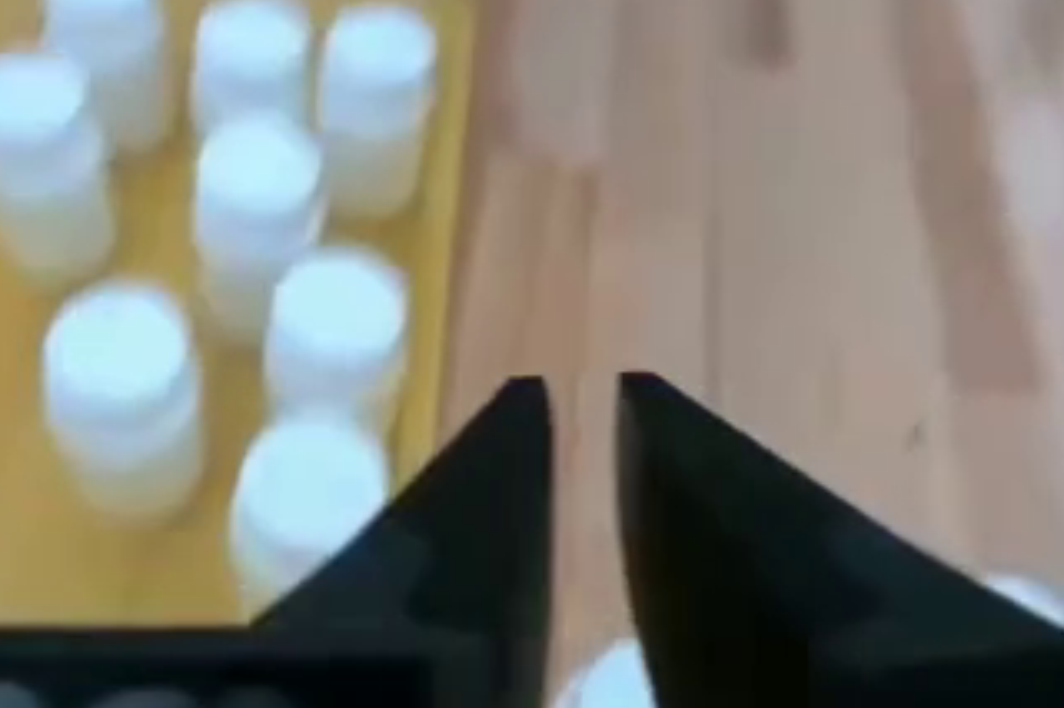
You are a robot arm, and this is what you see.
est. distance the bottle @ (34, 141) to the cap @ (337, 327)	11 cm
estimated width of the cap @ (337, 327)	3 cm
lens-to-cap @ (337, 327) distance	28 cm
